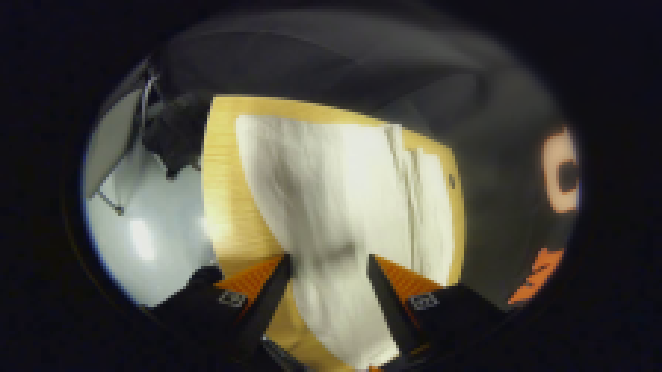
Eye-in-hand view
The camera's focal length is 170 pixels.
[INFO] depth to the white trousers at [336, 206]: 17.8cm
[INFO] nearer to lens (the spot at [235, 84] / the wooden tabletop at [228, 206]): the wooden tabletop at [228, 206]
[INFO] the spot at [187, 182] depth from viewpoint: 58.1cm
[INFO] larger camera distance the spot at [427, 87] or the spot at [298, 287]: the spot at [427, 87]
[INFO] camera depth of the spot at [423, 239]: 25.3cm
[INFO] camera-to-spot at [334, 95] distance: 55.6cm
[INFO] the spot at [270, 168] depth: 14.6cm
